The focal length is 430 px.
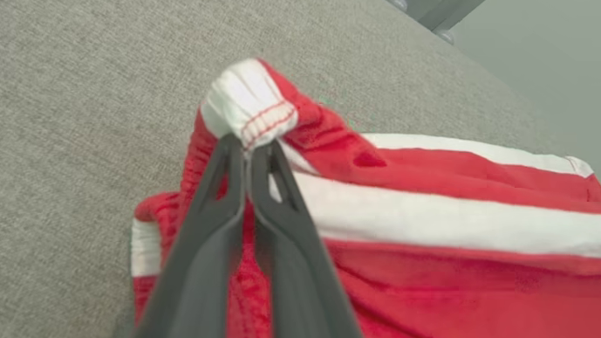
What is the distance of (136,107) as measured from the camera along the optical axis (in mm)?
158

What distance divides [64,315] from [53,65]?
9.0cm

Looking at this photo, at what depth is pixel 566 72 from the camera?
66.8cm

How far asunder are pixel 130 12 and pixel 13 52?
0.055 metres

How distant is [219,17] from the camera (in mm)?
204

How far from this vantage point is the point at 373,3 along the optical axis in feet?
1.039

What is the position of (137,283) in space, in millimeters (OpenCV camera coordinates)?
(-51, 36, 130)

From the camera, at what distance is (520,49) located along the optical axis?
650 mm

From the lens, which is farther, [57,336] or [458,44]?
[458,44]

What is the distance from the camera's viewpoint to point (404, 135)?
9.23 inches

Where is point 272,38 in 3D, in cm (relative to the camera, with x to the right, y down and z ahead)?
(-1.4, -6.8, 21.8)

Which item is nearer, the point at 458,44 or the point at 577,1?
the point at 577,1

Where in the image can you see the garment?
[507, 314]

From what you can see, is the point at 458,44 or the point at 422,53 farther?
the point at 458,44

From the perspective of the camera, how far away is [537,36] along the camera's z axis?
629mm

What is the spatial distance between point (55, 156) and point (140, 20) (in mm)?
76

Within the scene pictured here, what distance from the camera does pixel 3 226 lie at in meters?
0.118

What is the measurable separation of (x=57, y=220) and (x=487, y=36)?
65.6 centimetres
